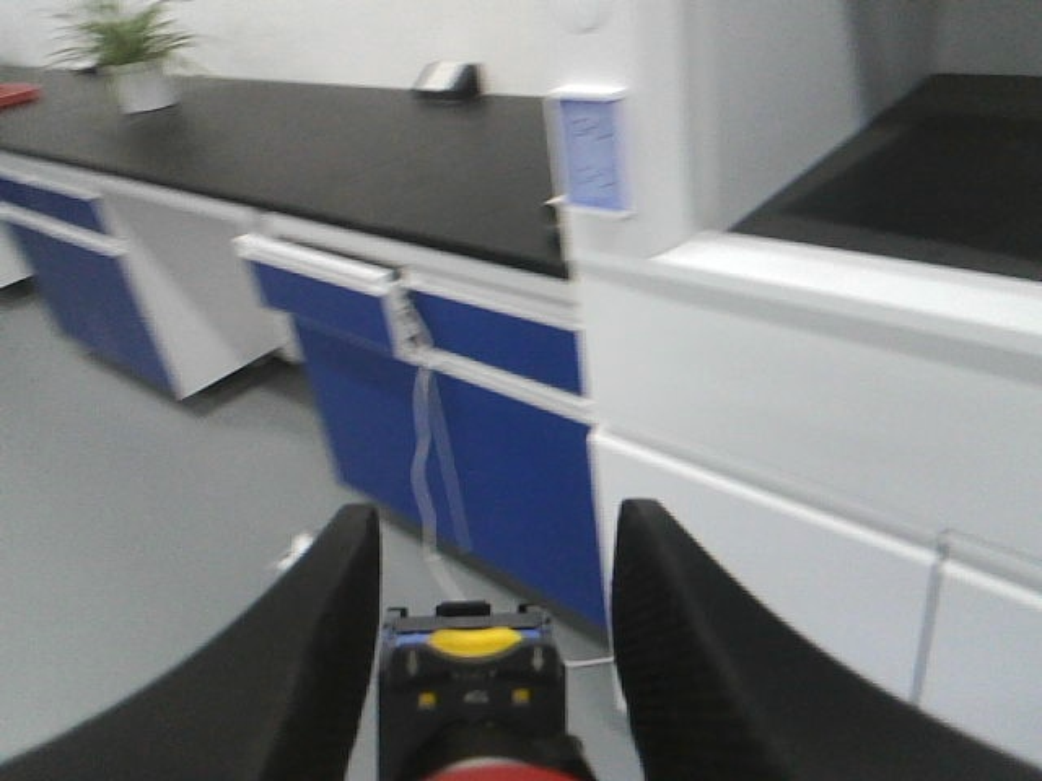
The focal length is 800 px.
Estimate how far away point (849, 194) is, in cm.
82.3
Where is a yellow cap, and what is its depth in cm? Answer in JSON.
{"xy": [472, 643], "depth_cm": 13.0}
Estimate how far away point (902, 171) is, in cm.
85.5
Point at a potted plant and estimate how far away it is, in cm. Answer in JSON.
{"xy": [127, 39], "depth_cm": 216.0}
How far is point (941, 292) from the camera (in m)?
0.602
